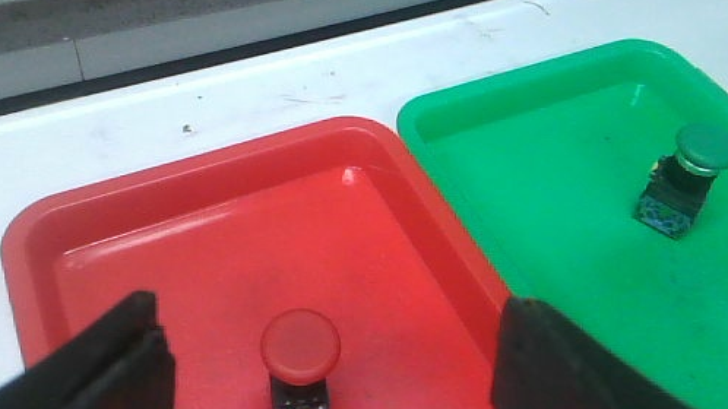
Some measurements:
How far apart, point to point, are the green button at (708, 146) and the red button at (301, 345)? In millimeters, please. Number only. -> 323
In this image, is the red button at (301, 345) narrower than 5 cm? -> Yes.
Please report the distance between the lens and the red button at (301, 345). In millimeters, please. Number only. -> 339
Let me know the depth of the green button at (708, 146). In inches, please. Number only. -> 19.3
